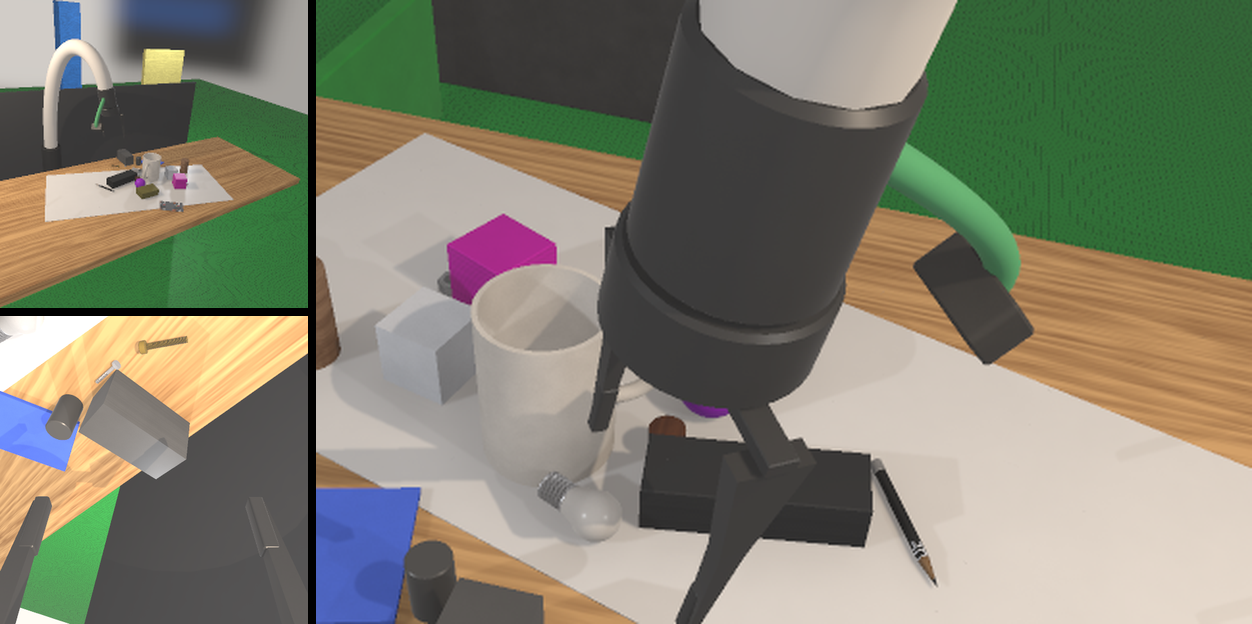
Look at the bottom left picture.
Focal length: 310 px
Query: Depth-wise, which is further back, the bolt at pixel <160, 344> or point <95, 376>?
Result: Point <95, 376>
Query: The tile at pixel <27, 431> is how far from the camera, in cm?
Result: 31.6 cm
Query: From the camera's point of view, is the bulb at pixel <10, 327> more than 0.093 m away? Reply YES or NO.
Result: YES
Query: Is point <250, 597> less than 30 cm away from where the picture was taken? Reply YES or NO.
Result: NO
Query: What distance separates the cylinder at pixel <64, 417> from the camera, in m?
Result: 0.258 m
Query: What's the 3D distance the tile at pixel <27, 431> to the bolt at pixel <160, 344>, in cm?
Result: 17.2 cm
